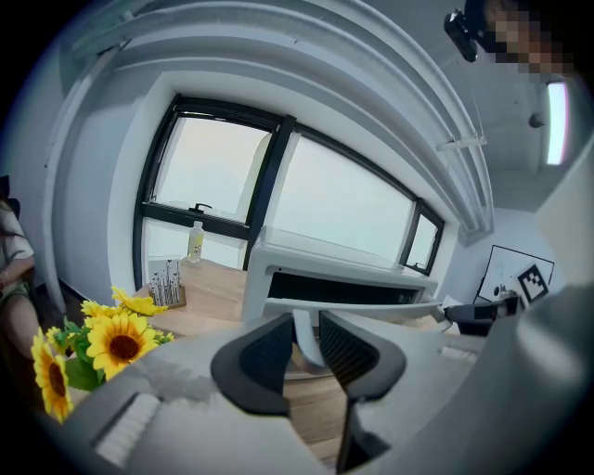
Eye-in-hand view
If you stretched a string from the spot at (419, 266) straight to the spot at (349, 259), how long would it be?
~222.8 cm

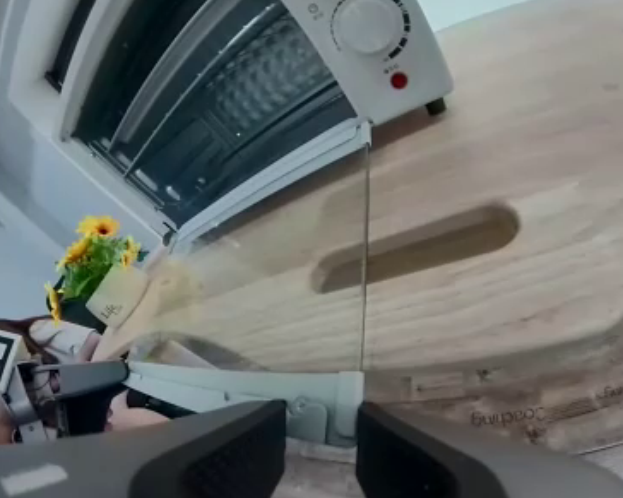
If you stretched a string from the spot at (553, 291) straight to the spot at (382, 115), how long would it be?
~17.6 cm

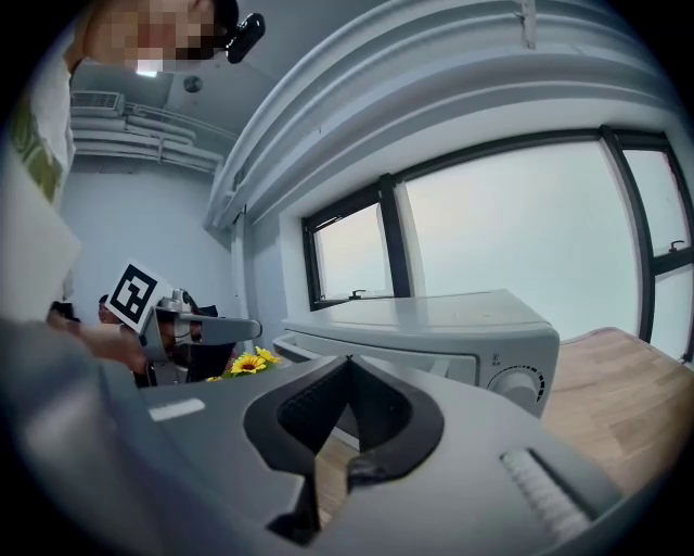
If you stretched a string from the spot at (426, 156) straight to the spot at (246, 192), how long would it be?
~144.7 cm

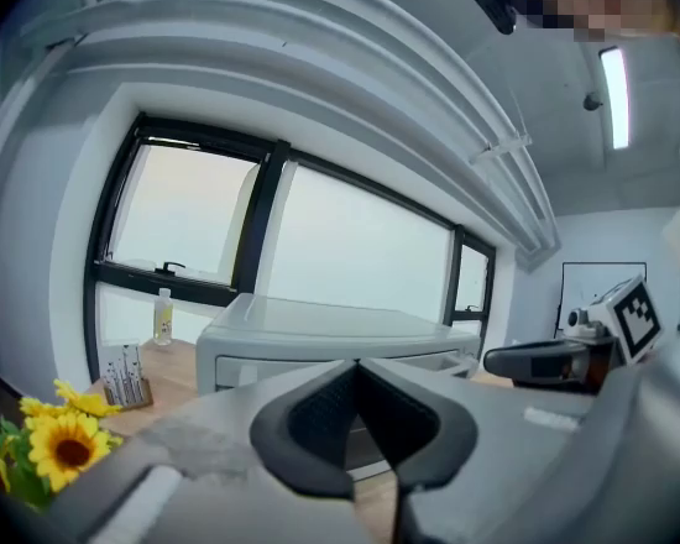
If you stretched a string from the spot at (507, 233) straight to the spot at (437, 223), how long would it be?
~93.6 cm

